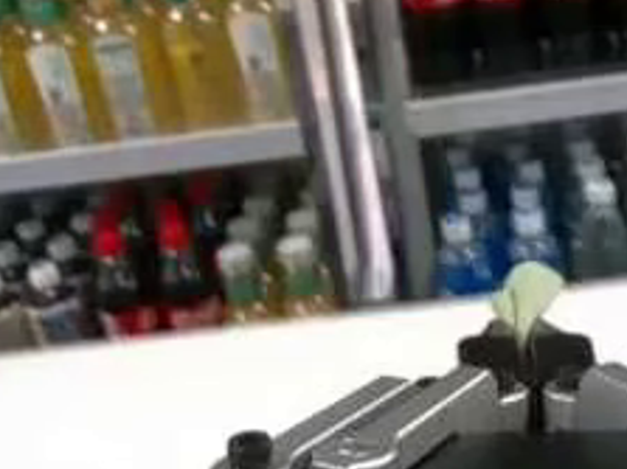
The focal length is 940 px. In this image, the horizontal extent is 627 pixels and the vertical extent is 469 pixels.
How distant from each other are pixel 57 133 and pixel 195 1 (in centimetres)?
20.9

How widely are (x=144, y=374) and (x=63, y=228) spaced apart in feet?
2.724

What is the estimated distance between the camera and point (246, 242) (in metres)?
1.129

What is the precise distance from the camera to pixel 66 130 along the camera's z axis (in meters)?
1.059

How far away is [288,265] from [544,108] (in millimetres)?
338

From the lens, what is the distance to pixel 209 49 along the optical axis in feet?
3.297

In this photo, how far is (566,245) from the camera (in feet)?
3.394

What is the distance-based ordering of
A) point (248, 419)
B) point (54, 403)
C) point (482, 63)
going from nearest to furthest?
point (248, 419) < point (54, 403) < point (482, 63)

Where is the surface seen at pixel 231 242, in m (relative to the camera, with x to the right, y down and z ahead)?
(-0.090, 0.008, 1.138)

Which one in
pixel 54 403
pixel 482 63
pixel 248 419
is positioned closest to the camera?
pixel 248 419

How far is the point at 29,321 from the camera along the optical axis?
115.3 cm

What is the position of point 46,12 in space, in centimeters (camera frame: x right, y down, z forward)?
(-27.0, -23.1, 101.7)

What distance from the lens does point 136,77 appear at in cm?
101.9

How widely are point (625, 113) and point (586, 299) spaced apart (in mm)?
766

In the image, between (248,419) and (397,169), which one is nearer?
(248,419)

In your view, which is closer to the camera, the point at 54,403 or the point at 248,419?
the point at 248,419

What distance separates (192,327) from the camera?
1.118 m

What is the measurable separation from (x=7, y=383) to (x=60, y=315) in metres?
0.657

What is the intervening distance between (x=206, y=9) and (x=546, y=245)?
0.443m

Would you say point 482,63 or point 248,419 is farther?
point 482,63

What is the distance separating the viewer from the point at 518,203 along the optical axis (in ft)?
3.489

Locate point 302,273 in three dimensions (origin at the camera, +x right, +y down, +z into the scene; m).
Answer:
(-0.008, 0.043, 1.079)

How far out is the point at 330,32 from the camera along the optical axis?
841mm
